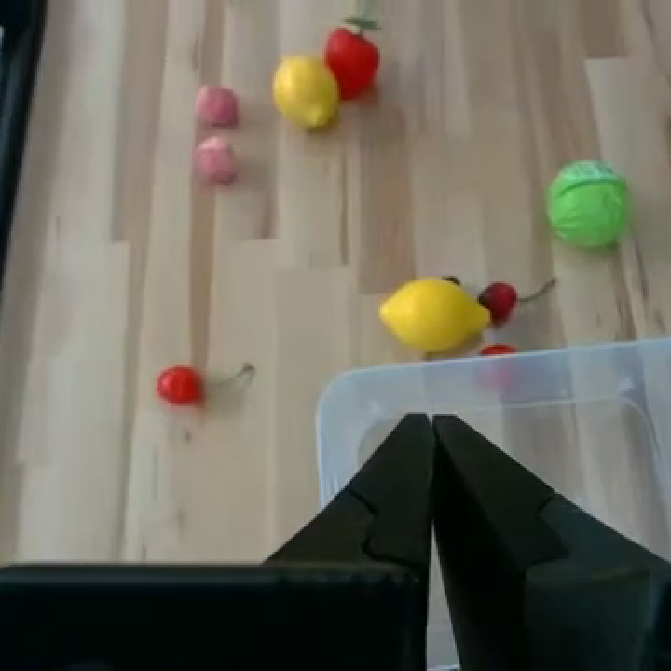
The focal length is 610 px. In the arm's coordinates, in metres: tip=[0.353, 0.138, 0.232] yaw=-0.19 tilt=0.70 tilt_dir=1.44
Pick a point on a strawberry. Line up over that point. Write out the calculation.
Strawberry: pixel (349, 58)
Going straight down, the gripper lands at: (432, 522)
Gap right in the image ≈ -0.047 m
Gap up in the image ≈ 0.296 m
Image right, in the arm's axes = (cos(yaw), sin(yaw)) = (cos(-0.19), sin(-0.19)) = (0.982, -0.189)
Image up, in the arm's axes = (-sin(yaw), cos(yaw)) = (0.189, 0.982)
Move = gap right × image right + gap up × image up = -0.047 × (0.982, -0.189) + 0.296 × (0.189, 0.982) = (0.010, 0.300) m
Goal = tip + move = (0.353, 0.138) + (0.010, 0.300) = (0.363, 0.438) m
Length of the move = √(0.010² + 0.300²) = 0.300 m
Lined up before the move (within 0.02 m)? 0.300 ≥ 0.02, so no
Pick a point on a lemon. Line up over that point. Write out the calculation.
Lemon: pixel (433, 315)
Going straight down, the gripper lands at: (432, 522)
Gap right in the image ≈ 0.004 m
Gap up in the image ≈ 0.109 m
Image right, in the arm's axes = (cos(yaw), sin(yaw)) = (cos(-0.19), sin(-0.19)) = (0.982, -0.189)
Image up, in the arm's axes = (-sin(yaw), cos(yaw)) = (0.189, 0.982)
Move = gap right × image right + gap up × image up = 0.004 × (0.982, -0.189) + 0.109 × (0.189, 0.982) = (0.025, 0.106) m
Goal = tip + move = (0.353, 0.138) + (0.025, 0.106) = (0.378, 0.244) m
Length of the move = √(0.025² + 0.106²) = 0.109 m
Lined up before the move (within 0.02 m)? 0.109 ≥ 0.02, so no
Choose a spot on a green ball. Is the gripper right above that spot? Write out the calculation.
Green ball: pixel (588, 202)
Going straight down, the gripper lands at: (432, 522)
Gap right in the image ≈ 0.096 m
Gap up in the image ≈ 0.178 m
Image right, in the arm's axes = (cos(yaw), sin(yaw)) = (cos(-0.19), sin(-0.19)) = (0.982, -0.189)
Image up, in the arm's axes = (-sin(yaw), cos(yaw)) = (0.189, 0.982)
Move = gap right × image right + gap up × image up = 0.096 × (0.982, -0.189) + 0.178 × (0.189, 0.982) = (0.128, 0.157) m
Goal = tip + move = (0.353, 0.138) + (0.128, 0.157) = (0.481, 0.295) m
Length of the move = √(0.128² + 0.157²) = 0.203 m
Lined up (within 0.02 m)? 0.203 ≥ 0.02, so no
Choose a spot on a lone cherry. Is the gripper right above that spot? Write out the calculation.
Lone cherry: pixel (179, 384)
Going straight down, the gripper lands at: (432, 522)
Gap right in the image ≈ -0.144 m
Gap up in the image ≈ 0.077 m
Image right, in the arm's axes = (cos(yaw), sin(yaw)) = (cos(-0.19), sin(-0.19)) = (0.982, -0.189)
Image up, in the arm's axes = (-sin(yaw), cos(yaw)) = (0.189, 0.982)
Move = gap right × image right + gap up × image up = -0.144 × (0.982, -0.189) + 0.077 × (0.189, 0.982) = (-0.127, 0.103) m
Goal = tip + move = (0.353, 0.138) + (-0.127, 0.103) = (0.226, 0.241) m
Length of the move = √((-0.127)² + 0.103²) = 0.164 m
Lined up (within 0.02 m)? 0.164 ≥ 0.02, so no
